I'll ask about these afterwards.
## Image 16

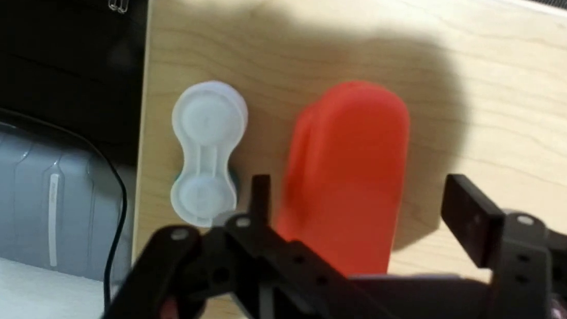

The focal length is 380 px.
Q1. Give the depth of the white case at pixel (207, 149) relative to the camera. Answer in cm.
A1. 16.5

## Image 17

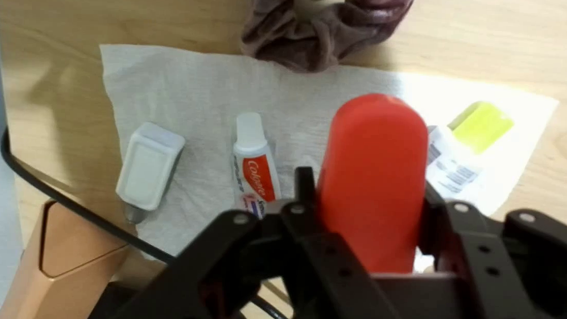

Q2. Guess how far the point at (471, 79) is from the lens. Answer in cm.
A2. 23.0

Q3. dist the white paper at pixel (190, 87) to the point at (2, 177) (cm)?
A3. 106.8

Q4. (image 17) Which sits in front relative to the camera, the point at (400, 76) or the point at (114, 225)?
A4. point at (400, 76)

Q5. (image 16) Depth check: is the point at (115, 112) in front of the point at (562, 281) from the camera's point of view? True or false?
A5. False.

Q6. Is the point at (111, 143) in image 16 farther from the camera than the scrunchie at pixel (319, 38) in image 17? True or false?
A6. True.

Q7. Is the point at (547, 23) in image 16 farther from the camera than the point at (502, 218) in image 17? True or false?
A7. False.

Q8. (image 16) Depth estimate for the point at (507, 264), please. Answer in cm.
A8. 9.2

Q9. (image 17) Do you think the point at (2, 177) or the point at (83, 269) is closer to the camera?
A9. point at (83, 269)

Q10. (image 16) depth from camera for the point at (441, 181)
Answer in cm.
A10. 18.3

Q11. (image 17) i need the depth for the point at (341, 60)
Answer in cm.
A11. 23.3

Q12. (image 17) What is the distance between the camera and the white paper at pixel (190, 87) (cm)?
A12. 24.8

